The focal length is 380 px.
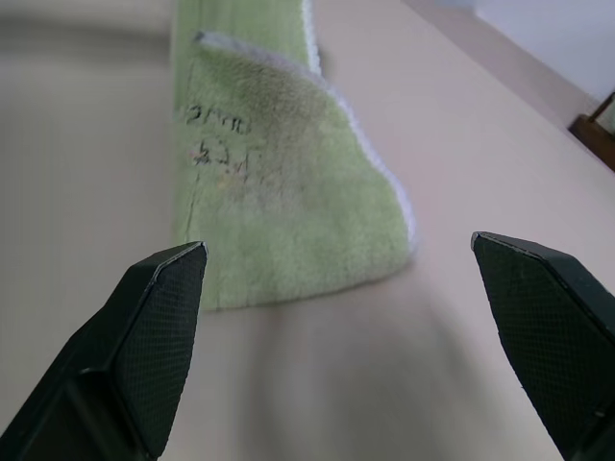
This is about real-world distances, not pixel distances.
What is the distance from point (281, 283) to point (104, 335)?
109mm

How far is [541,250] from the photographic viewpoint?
0.080 meters

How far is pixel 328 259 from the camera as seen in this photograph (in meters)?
0.176

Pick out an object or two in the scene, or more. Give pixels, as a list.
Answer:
- towel (273, 182)

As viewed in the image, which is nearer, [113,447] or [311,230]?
[113,447]

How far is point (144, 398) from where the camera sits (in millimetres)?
65

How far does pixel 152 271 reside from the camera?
0.074 meters

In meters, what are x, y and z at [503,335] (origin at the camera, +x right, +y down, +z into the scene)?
(0.048, 0.025, 0.089)

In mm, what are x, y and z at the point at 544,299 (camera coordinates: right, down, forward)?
(47, 14, 73)

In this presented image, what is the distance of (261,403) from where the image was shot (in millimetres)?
140

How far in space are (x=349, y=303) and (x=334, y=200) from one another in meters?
0.051

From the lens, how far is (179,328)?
8.1 centimetres

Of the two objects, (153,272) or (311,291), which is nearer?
(153,272)

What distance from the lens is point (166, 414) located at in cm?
7.3

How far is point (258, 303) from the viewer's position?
16.3 cm
